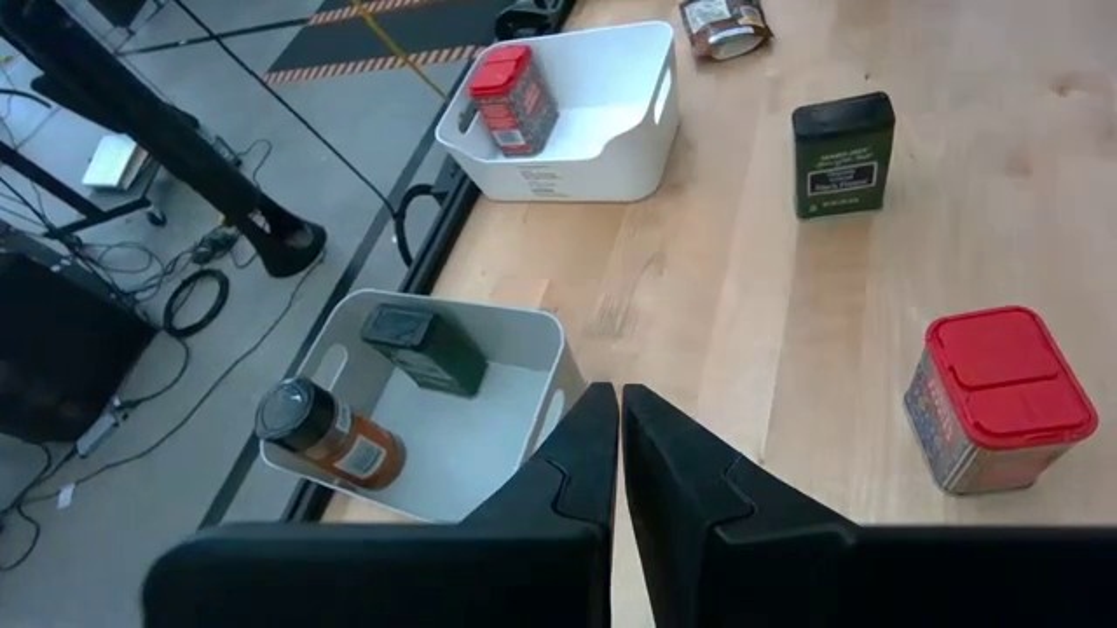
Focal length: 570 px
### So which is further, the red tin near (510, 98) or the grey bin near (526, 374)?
The red tin.

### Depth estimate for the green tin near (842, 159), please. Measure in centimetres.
36.9 centimetres.

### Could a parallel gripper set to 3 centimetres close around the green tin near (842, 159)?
No.

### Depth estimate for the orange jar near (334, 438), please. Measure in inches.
14.1 inches.

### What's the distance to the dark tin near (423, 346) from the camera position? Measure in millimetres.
371 millimetres.

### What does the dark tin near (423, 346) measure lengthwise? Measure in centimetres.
9.2 centimetres.

